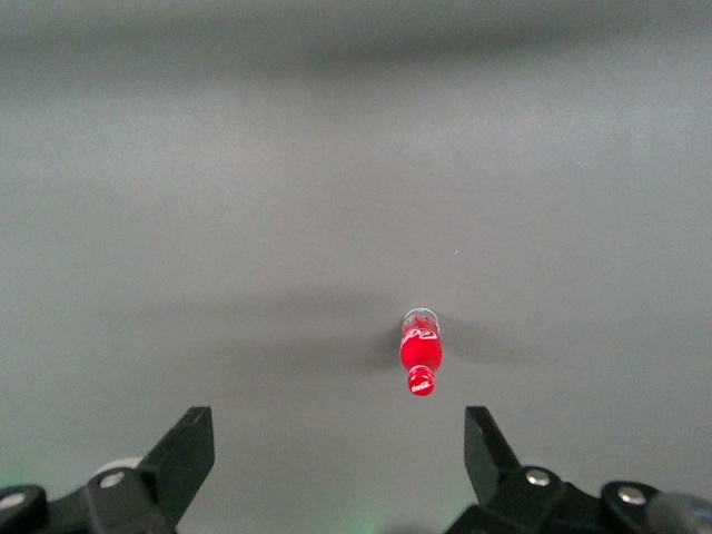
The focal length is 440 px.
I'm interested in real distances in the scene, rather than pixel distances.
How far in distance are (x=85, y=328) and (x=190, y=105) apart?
371 millimetres

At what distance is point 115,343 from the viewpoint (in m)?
0.669

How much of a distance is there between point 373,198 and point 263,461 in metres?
0.447

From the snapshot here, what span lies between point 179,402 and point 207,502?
190 millimetres

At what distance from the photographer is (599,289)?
59.3 centimetres

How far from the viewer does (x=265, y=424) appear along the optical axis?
680 mm

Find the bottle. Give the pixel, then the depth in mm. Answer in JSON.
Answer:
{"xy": [421, 355], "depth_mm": 542}

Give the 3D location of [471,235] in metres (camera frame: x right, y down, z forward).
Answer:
(0.146, -0.038, 0.593)

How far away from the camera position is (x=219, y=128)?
0.589 meters

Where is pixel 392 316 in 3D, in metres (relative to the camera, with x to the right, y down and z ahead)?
(0.041, 0.074, 0.624)

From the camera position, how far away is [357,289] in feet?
2.034

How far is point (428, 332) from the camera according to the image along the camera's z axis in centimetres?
55.9

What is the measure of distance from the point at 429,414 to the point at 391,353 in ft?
0.360

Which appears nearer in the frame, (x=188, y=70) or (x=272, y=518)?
(x=188, y=70)

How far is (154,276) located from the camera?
639 millimetres

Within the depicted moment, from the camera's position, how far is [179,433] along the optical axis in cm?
12.2

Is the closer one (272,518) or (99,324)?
(99,324)

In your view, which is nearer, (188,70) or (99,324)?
(188,70)
